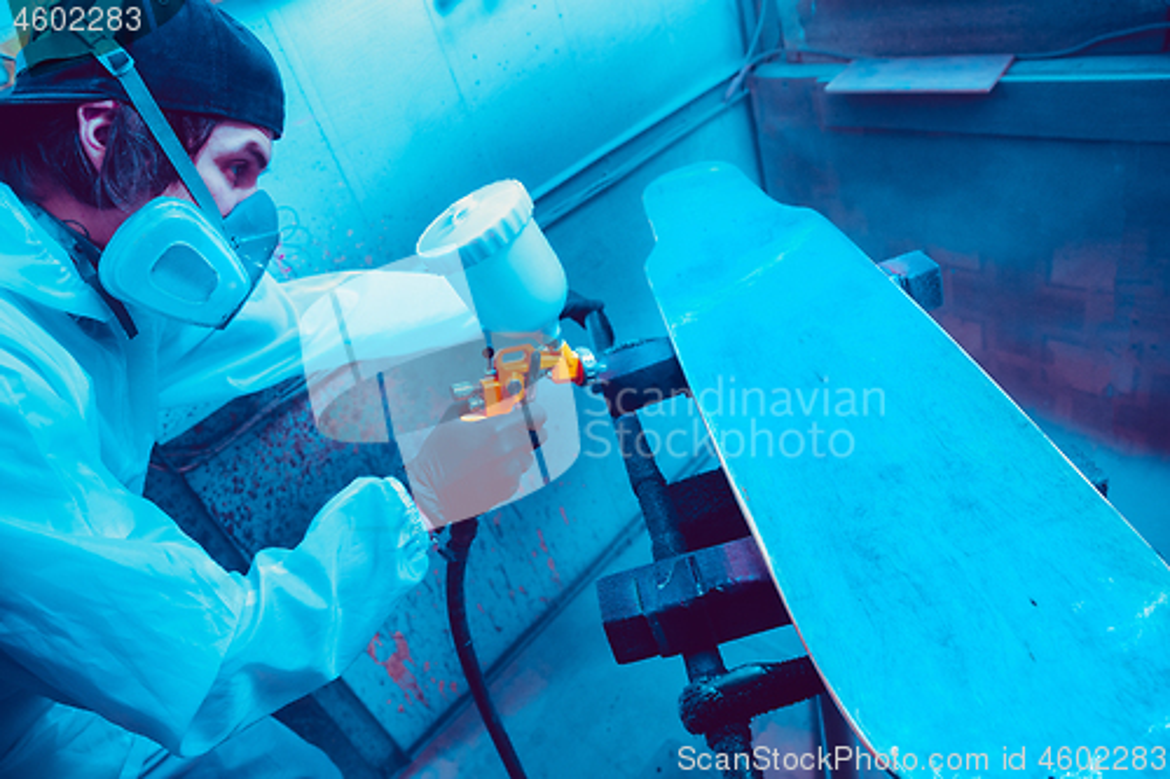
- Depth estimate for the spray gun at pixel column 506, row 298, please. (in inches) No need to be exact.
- 27 inches.
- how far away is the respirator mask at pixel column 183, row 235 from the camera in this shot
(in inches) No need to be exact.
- 23 inches.
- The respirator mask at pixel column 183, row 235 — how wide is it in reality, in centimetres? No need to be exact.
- 15 centimetres.
